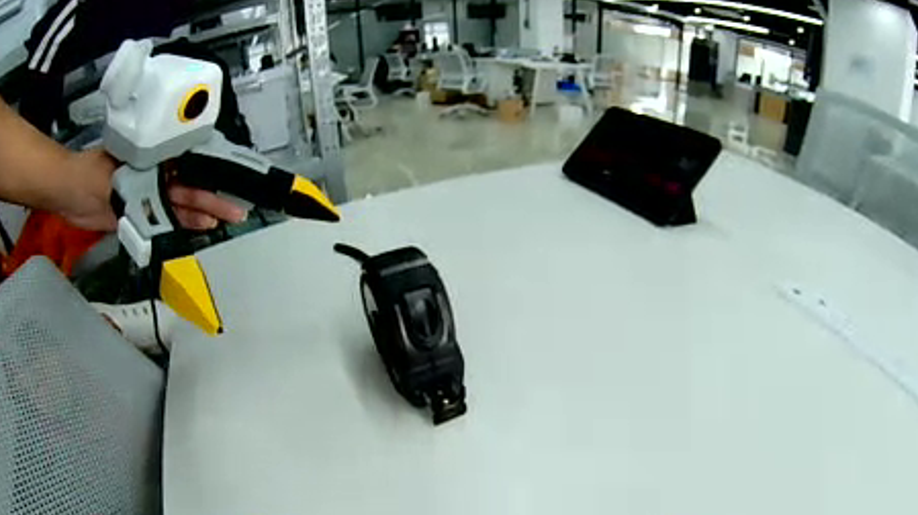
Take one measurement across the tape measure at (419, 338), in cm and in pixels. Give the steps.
Real size ≈ 11.3 cm
Opposite edges: (383, 253), (453, 418)
Size in the image = √((453 - 383)² + (418 - 253)²) = 179 px
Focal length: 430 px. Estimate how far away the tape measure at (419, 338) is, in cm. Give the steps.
Distance = focal length · real size / size in the image = 430 · 11.3 / 179 = 27.1 cm
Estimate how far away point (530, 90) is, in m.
4.206
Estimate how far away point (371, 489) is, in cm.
22.7
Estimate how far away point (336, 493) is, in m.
0.224
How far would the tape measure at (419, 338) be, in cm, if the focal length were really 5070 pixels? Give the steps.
Distance = focal length · real size / size in the image = 5070 · 11.3 / 179 = 320.1 cm
